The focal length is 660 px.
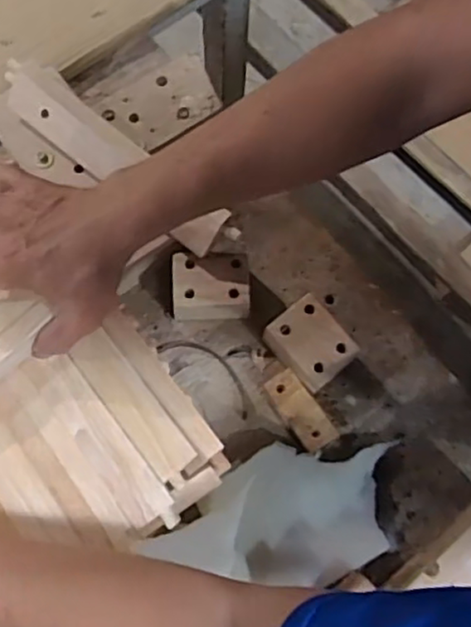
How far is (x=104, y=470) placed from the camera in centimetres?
50.3

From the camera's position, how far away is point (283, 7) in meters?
1.67

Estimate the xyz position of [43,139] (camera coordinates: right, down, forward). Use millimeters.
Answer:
(-187, -170, 627)

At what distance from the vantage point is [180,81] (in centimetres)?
65.9

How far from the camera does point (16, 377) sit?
51.7 centimetres

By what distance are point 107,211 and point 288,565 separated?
0.34 meters

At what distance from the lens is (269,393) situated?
62.7 cm

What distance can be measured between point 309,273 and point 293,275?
0.02m

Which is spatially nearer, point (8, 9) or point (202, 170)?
point (202, 170)

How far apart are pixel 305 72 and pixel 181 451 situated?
29.3 centimetres

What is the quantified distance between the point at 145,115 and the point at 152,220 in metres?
0.24

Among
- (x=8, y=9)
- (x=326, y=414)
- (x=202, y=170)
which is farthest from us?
(x=8, y=9)

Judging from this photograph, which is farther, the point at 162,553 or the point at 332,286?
the point at 332,286

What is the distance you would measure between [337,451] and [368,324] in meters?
0.13

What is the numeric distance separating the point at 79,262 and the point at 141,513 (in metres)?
0.19

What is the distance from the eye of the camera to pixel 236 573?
0.55 metres

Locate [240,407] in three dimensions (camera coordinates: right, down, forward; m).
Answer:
(0.004, 0.090, 0.632)

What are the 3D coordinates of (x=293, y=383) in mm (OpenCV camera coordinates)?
(54, 66, 622)

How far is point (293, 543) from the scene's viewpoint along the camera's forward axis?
23.03 inches

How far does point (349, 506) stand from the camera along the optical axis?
1.972 feet

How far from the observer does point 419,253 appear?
1.46 m

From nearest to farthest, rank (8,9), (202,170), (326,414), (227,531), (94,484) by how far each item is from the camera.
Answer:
1. (202,170)
2. (94,484)
3. (227,531)
4. (326,414)
5. (8,9)
